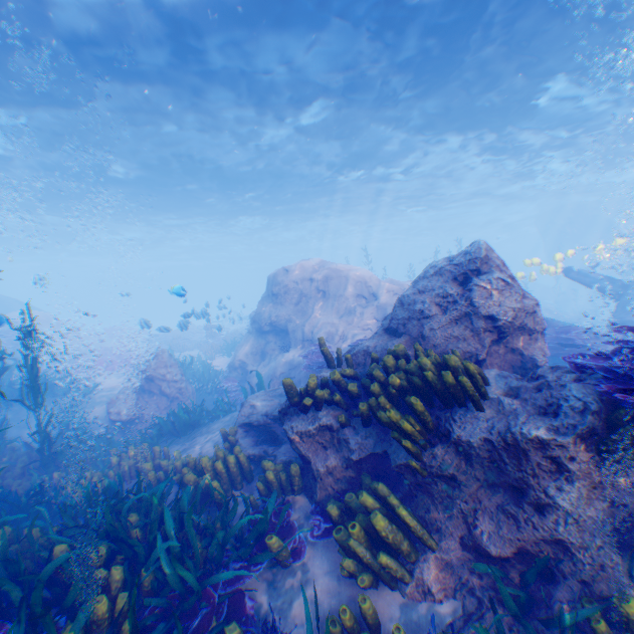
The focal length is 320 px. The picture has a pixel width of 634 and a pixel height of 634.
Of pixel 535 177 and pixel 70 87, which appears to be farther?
pixel 535 177

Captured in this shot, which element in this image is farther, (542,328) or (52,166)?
(52,166)

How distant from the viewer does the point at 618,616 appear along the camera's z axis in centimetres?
260

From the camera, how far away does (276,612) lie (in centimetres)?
376

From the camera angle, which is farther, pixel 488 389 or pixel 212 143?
pixel 212 143

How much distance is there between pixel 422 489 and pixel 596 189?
42.5 metres

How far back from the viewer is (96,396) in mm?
13189

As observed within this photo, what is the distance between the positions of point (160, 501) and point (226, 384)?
905cm

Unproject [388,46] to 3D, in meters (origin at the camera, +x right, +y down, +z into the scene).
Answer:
(2.59, -9.79, 11.65)

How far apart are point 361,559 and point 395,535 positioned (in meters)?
0.47

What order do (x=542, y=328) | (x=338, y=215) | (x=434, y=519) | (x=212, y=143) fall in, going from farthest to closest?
1. (x=338, y=215)
2. (x=212, y=143)
3. (x=542, y=328)
4. (x=434, y=519)

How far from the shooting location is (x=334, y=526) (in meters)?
4.37

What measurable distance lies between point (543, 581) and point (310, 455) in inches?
117

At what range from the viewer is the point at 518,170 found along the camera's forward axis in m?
25.6

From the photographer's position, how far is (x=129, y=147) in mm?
17948

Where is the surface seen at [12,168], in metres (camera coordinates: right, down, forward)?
(-18.53, -9.05, 19.69)

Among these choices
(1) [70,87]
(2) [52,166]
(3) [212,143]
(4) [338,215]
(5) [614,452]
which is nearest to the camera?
(5) [614,452]

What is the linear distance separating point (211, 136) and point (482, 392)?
61.5 ft

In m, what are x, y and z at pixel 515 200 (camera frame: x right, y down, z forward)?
(21.89, -12.80, 35.26)

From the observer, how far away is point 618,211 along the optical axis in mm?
37125

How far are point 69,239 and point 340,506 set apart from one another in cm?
5009

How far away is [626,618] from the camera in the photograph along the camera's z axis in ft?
8.32

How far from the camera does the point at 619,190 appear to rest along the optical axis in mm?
33737
